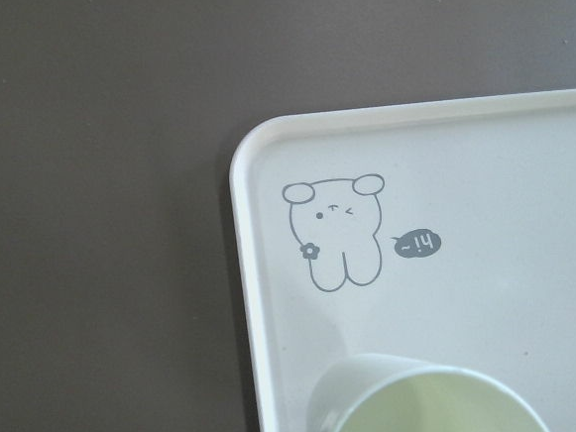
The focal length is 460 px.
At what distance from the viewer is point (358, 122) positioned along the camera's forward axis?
0.264 metres

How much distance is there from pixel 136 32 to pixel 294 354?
19.8 cm

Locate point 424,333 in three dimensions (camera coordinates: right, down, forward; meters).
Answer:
(0.077, 0.066, 0.260)

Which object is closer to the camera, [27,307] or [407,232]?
[27,307]

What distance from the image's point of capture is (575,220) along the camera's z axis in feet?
0.930

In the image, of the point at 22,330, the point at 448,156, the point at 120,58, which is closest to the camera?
the point at 22,330

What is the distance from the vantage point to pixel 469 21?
0.291 meters

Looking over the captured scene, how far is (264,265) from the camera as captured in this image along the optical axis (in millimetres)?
249

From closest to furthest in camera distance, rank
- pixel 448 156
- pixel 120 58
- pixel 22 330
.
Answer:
pixel 22 330 → pixel 120 58 → pixel 448 156

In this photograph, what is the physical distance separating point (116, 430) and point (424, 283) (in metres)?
0.182

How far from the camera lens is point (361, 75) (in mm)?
274

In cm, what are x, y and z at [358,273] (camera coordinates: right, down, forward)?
(3.9, 3.2, 25.8)

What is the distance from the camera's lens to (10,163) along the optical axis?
238mm

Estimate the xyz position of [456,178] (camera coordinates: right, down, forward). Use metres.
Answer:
(0.100, -0.022, 0.275)

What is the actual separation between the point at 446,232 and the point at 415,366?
8.6cm

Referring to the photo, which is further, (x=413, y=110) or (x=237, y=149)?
(x=413, y=110)

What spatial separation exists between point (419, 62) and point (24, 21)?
0.740 feet

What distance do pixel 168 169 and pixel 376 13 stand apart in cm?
15.6

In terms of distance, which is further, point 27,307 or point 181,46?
point 181,46

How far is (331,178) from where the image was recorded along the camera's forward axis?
262 mm

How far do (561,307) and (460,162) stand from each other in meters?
0.105

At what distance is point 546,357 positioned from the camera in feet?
0.884

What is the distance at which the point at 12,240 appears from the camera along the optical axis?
23.4 centimetres
